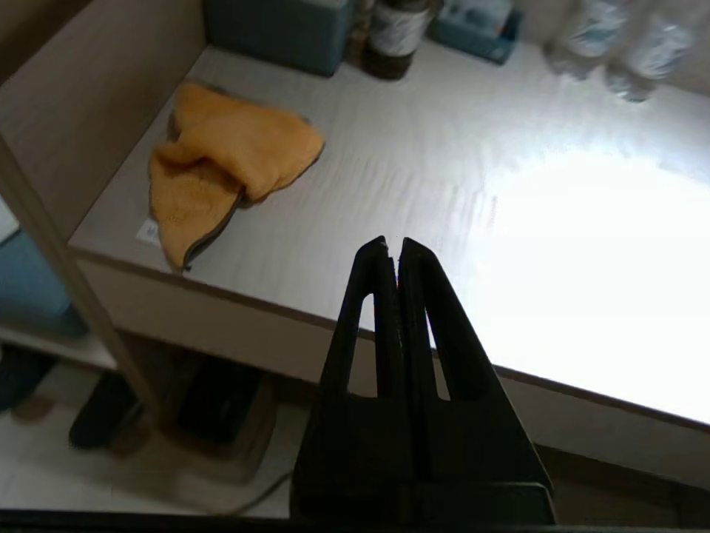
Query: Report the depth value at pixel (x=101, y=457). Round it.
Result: About 95 cm.
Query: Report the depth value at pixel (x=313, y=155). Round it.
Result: About 50 cm.
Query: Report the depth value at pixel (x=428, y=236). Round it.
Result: About 49 cm.
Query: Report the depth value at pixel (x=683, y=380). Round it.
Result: About 46 cm.
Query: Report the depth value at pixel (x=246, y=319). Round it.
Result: About 46 cm.
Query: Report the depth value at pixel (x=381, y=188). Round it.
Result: About 52 cm.
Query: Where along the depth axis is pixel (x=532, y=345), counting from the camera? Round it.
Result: About 45 cm.
